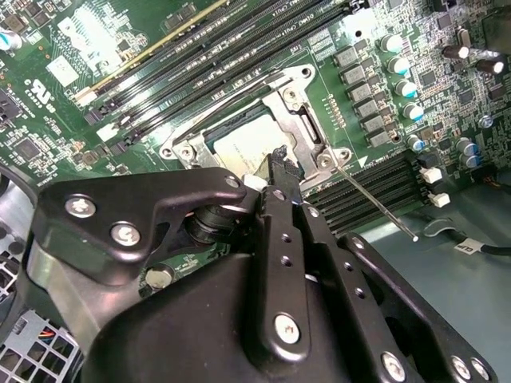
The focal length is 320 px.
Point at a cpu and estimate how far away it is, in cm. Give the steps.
Pixel: (243, 144)
Opposite edges: (215, 157), (286, 136)
Size in the image = sqrt((286 - 215)^2 + (157 - 136)^2) = 74 px
True size: about 4.4 cm
Distance = focal length * true size / size in the image = 320 * 4.4 / 74 = 19.0 cm
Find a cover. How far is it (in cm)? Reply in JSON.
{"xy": [307, 128], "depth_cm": 18.2}
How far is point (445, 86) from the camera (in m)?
0.177
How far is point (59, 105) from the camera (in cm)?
18.0
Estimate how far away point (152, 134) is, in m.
0.188
